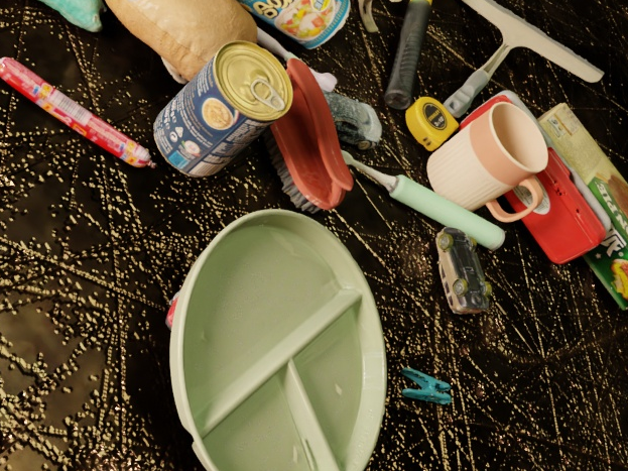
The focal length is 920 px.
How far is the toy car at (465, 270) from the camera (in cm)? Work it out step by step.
Opposite edges: (445, 226), (474, 313)
Actual span across the line of sight ≈ 9.2 cm
Span in the image = √((474 - 445)² + (313 - 226)²) = 92 px
Distance from the camera = focal length × actual span / span in the image = 920 × 9.2 / 92 = 92.0 cm
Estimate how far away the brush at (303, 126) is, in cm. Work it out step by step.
Opposite edges: (286, 63), (337, 206)
Actual span across the line of sight ≈ 14.3 cm
Span in the image = √((337 - 286)² + (206 - 63)²) = 152 px
Distance from the camera = focal length × actual span / span in the image = 920 × 14.3 / 152 = 86.6 cm
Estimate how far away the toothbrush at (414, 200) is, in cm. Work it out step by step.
Opposite edges: (342, 155), (503, 242)
Actual span across the line of sight ≈ 19.0 cm
Span in the image = √((503 - 342)² + (242 - 155)²) = 183 px
Distance from the camera = focal length × actual span / span in the image = 920 × 19.0 / 183 = 95.5 cm
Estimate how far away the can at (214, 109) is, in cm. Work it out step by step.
Opposite edges: (163, 157), (277, 59)
Actual span across the line of sight ≈ 12.8 cm
Span in the image = √((277 - 163)² + (157 - 59)²) = 150 px
Distance from the camera = focal length × actual span / span in the image = 920 × 12.8 / 150 = 78.5 cm
